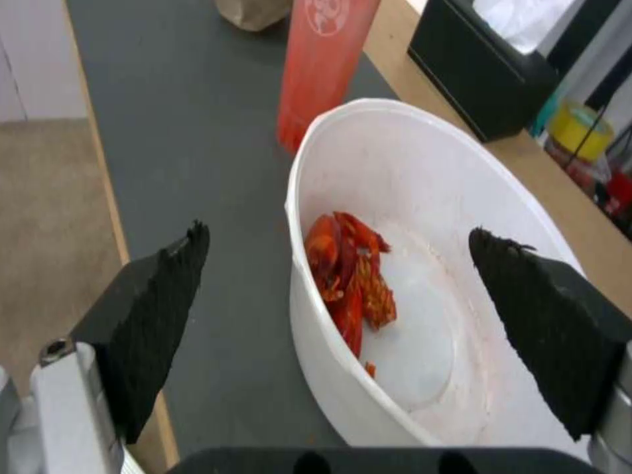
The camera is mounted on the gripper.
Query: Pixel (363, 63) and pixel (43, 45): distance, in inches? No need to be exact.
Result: 44 inches
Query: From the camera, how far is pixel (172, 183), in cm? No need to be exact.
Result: 28 centimeters
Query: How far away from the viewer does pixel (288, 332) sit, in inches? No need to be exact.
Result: 10 inches
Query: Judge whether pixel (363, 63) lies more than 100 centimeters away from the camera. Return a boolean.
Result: false
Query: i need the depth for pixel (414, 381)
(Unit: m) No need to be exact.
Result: 0.26 meters
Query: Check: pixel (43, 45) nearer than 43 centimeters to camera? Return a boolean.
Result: false
